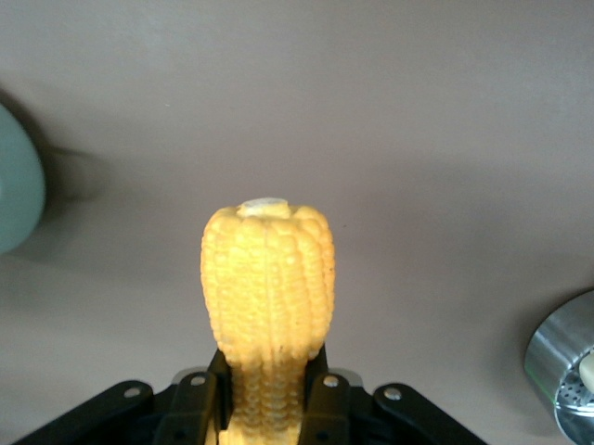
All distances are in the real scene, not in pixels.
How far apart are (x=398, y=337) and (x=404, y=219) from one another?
7.54 inches

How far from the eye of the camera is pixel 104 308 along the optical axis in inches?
22.01

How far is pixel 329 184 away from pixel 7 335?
588 mm

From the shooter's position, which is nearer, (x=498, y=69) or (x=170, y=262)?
(x=498, y=69)

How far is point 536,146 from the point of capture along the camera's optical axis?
0.434 m

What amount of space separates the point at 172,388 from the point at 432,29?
1.424ft

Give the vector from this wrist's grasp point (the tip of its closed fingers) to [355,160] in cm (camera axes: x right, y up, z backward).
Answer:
(8.1, 14.0, -29.0)

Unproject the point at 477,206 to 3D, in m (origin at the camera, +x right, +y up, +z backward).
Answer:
(0.232, 0.023, -0.465)

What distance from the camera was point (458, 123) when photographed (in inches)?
16.96

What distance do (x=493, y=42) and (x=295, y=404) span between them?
1.444ft

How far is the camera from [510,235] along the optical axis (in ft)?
1.560

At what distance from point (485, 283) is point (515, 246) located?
0.065m

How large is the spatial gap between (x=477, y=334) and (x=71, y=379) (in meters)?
0.676

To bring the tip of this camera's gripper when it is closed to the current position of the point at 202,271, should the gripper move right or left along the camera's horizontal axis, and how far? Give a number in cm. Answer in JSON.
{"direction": "left", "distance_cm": 2.3}

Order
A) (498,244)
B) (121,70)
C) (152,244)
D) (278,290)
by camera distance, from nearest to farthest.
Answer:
(278,290), (121,70), (498,244), (152,244)

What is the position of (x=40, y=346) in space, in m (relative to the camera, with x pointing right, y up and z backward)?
(-0.433, -0.205, -0.595)

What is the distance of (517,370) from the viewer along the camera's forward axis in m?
0.550

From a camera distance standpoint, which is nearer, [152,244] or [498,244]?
[498,244]

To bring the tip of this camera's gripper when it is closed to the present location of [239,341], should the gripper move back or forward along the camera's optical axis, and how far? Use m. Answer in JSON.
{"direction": "back", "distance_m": 0.042}

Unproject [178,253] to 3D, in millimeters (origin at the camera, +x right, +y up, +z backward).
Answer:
(-174, -43, -517)

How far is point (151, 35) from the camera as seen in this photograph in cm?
41.9

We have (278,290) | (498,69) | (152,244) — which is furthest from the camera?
(152,244)

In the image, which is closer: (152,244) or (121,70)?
(121,70)

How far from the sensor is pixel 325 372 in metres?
0.122

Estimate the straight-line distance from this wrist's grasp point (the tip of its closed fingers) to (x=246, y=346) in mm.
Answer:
47

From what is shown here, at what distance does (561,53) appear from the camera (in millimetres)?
398

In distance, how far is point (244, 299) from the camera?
0.117 metres
